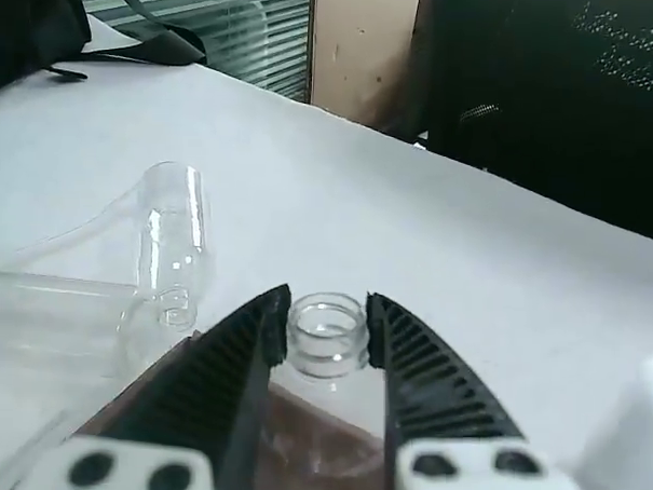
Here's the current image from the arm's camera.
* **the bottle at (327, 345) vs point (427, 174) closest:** bottle at (327, 345)
